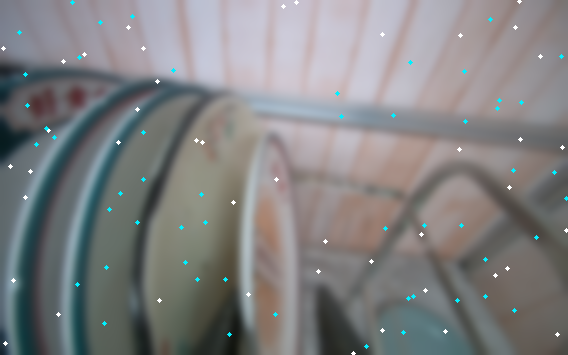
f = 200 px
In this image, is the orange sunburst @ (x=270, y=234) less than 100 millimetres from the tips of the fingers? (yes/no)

Yes

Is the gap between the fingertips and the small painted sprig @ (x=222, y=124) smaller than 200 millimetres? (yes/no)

Yes

